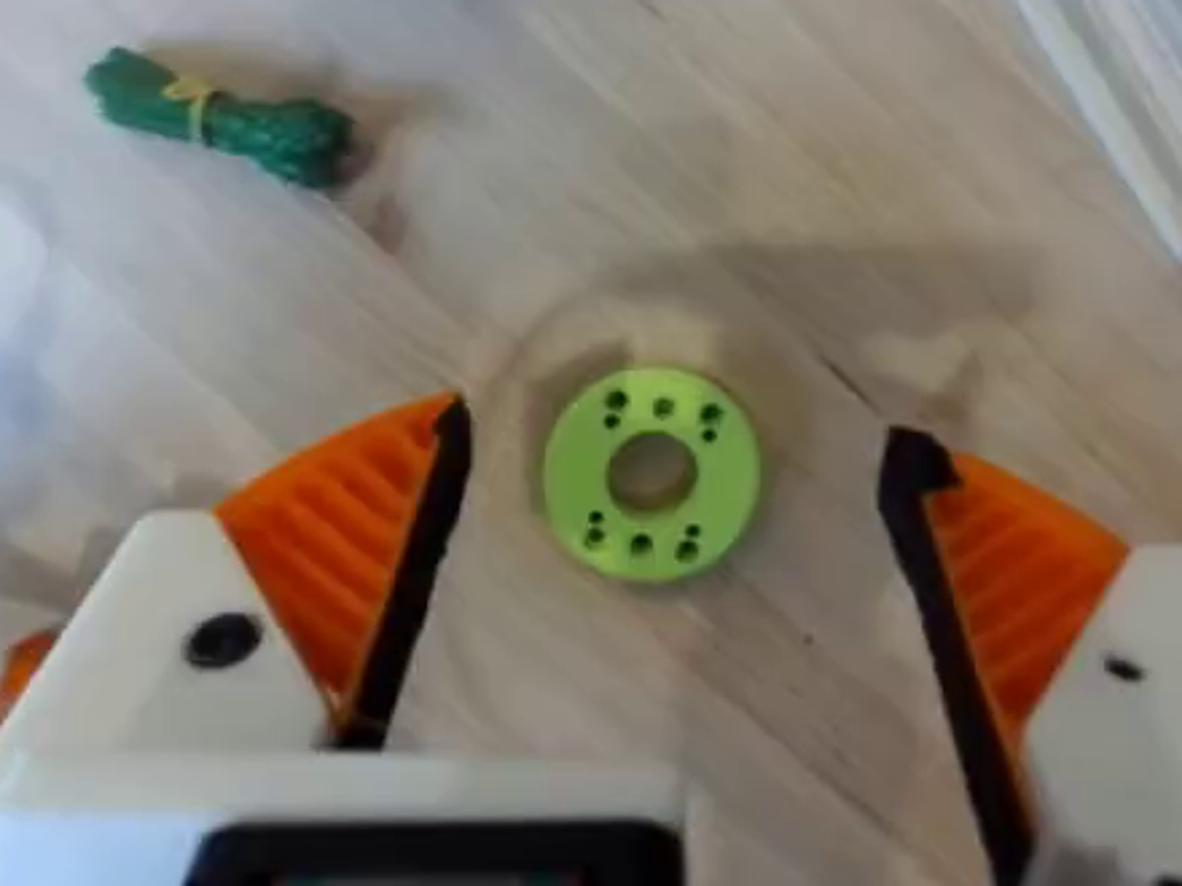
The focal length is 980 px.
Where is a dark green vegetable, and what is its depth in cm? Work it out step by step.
Location: (218, 116)
Edges: (89, 70), (346, 155)
Span in the image = √((346 − 89)² + (155 − 70)²) = 271 px
Physical span ≈ 10.1 cm
Depth = focal length × physical span / span in the image = 980 × 10.1 / 271 = 36.5 cm
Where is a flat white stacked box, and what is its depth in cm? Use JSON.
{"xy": [1164, 81], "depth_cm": 39.0}
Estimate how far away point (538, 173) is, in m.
0.409
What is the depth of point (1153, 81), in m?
0.393
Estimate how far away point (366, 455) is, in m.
0.186
